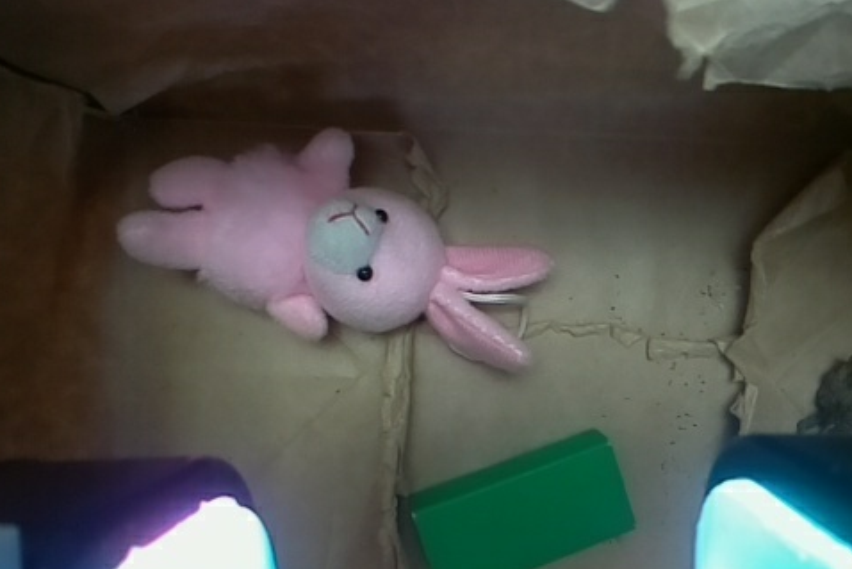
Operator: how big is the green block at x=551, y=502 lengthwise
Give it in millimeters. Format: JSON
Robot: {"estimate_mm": 60}
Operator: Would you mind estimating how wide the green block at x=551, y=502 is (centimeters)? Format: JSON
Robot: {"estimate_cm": 3.1}
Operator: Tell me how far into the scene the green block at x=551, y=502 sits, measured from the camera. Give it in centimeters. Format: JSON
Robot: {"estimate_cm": 16.9}
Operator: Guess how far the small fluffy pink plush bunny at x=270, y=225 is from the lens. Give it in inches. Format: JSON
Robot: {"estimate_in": 5.9}
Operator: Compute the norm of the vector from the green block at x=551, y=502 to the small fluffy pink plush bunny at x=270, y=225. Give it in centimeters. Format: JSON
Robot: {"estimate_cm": 11.0}
